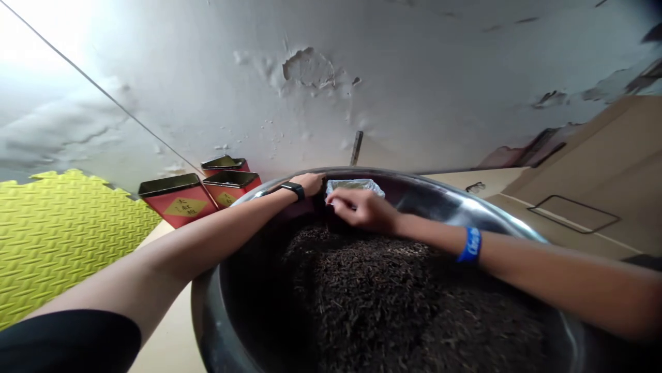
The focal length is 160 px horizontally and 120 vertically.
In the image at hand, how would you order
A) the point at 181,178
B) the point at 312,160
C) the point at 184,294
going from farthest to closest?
the point at 312,160 → the point at 181,178 → the point at 184,294

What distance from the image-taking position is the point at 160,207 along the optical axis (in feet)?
1.424

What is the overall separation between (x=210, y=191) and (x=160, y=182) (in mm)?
162

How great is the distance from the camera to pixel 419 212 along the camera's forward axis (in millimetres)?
495

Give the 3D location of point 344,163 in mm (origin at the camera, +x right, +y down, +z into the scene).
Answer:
(97, -140, 749)

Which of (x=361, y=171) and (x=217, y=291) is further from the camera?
(x=361, y=171)

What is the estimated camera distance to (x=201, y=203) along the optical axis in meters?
0.481

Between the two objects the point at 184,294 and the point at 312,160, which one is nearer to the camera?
the point at 184,294

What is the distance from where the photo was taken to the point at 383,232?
0.757 feet

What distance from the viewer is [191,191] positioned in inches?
17.65

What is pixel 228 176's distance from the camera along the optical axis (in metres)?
0.533

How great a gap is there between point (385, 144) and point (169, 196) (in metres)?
0.817

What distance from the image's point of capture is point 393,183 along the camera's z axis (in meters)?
0.526

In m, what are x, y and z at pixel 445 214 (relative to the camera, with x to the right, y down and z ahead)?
(0.324, 0.098, 0.429)

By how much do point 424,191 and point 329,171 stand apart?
0.290 metres

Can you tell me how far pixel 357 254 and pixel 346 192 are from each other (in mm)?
181

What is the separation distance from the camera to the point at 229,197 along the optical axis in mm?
481

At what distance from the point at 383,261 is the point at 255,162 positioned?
63.7cm

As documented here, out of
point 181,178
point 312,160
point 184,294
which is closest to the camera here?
point 184,294

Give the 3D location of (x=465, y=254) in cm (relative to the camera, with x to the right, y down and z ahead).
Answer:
(17.2, 10.9, 19.6)

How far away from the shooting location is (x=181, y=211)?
46.3 centimetres

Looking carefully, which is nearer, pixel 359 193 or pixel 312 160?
pixel 359 193

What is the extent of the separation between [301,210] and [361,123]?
0.502m
